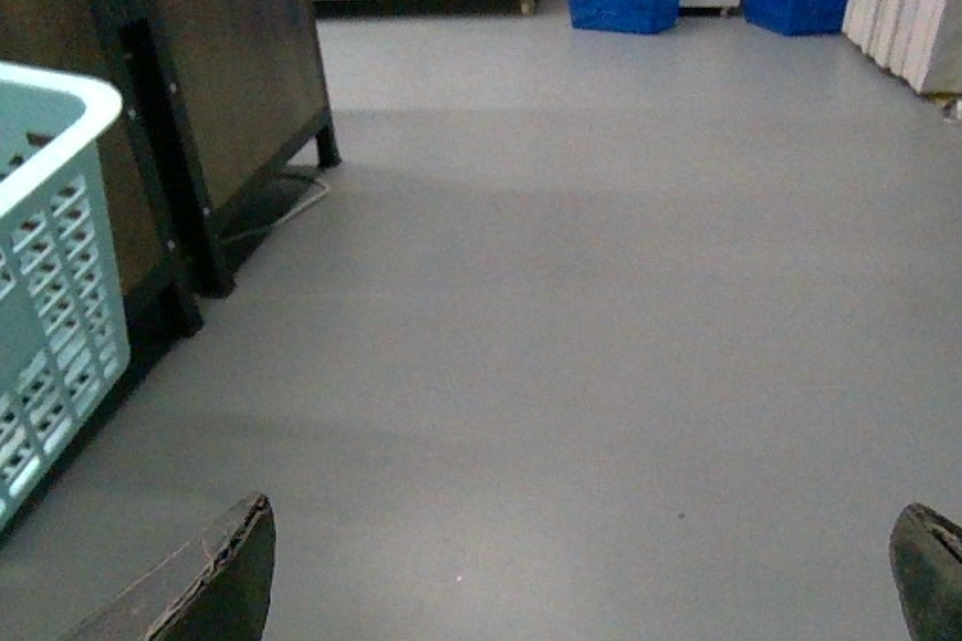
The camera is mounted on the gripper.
Is the basket at column 8, row 329 on the gripper's right or left side? Left.
Tell me how much farther the gripper must advance to line up with the basket at column 8, row 329. Give it in m. Round it. Around 0.25 meters.
